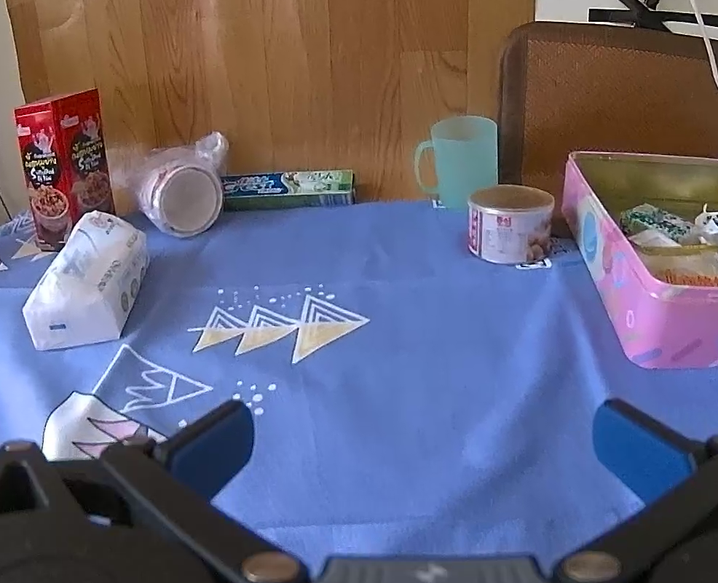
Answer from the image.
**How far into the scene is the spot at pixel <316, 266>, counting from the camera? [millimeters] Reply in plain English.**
About 518mm from the camera.

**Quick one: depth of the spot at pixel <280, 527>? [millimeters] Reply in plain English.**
262mm from the camera.

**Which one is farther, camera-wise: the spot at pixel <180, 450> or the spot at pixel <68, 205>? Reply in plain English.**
The spot at pixel <68, 205> is deeper.

